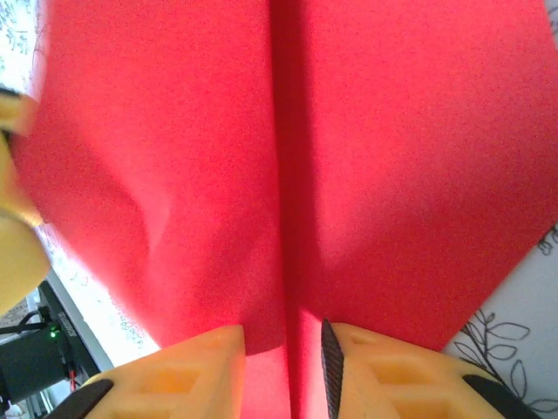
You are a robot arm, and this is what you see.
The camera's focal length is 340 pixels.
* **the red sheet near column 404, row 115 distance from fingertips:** 6.5 centimeters
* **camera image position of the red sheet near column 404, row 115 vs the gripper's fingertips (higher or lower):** higher
